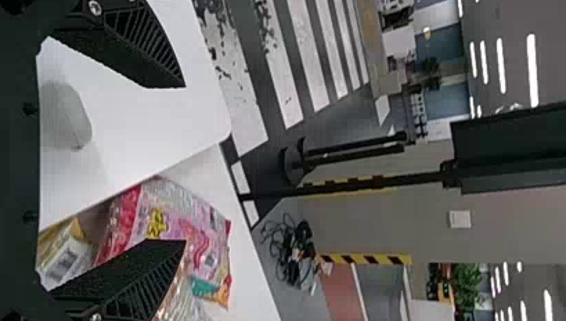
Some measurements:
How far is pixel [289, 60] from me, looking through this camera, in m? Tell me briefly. Seen from the camera, pixel [289, 60] lies at a depth of 2.75 m.
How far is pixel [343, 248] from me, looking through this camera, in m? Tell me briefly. Seen from the camera, pixel [343, 248] lies at a depth of 2.45 m.
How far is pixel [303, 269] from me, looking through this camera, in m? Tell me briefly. Seen from the camera, pixel [303, 269] lies at a depth of 2.31 m.
